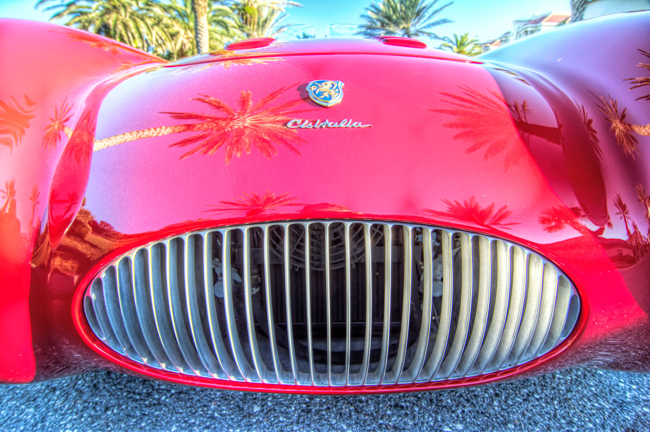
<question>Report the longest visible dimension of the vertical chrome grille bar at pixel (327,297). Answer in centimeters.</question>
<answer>Around 27.1 centimeters</answer>
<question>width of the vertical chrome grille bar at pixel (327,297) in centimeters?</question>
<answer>Around 0.9 centimeters</answer>
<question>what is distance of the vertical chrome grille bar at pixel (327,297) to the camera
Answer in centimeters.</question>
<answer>Around 76.4 centimeters</answer>
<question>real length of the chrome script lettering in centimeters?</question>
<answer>Around 14.8 centimeters</answer>
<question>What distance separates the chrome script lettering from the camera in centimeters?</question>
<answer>Around 79.1 centimeters</answer>
